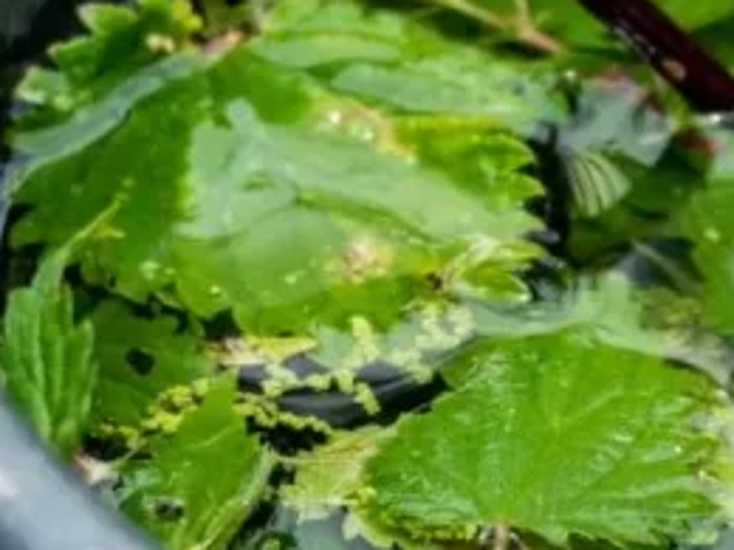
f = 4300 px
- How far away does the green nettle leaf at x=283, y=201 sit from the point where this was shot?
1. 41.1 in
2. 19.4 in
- 2
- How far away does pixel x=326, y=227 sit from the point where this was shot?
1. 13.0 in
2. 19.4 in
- 2
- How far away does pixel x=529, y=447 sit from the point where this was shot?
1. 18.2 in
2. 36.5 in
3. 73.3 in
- 1
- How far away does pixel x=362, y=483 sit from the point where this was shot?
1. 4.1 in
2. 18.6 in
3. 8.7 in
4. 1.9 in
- 2
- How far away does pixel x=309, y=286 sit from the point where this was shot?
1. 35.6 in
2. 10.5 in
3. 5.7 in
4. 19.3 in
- 4
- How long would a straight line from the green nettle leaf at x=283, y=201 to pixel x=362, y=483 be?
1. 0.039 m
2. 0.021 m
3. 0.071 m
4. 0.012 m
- 1
